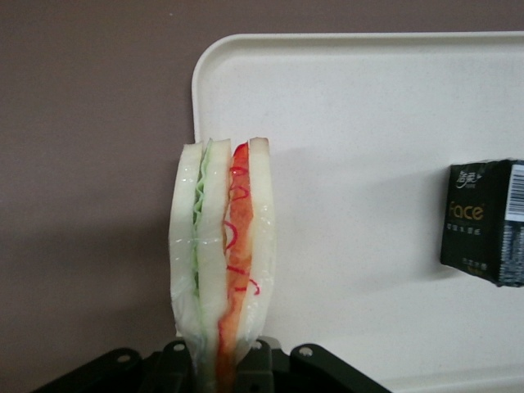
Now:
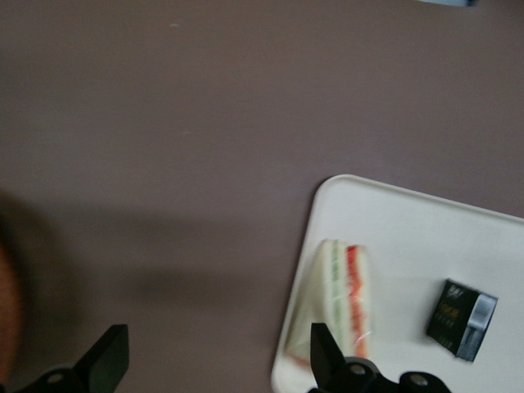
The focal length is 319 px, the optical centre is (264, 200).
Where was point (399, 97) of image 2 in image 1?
out of view
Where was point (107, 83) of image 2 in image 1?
out of view
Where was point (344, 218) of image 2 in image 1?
[256, 110]
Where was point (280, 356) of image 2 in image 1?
hidden
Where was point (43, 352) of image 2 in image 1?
out of view
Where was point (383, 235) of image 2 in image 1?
[330, 122]
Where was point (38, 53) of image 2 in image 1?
out of view
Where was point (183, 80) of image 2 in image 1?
out of view
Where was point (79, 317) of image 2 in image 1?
out of view
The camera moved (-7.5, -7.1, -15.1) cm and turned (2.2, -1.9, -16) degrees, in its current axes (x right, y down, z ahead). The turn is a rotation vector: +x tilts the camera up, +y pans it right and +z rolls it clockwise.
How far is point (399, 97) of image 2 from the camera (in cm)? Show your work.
Match in image 1: out of view, so can't triangulate
Depth ≈ 37.3 cm
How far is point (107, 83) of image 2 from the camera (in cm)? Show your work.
Match in image 1: out of view, so can't triangulate
Depth ≈ 34.9 cm
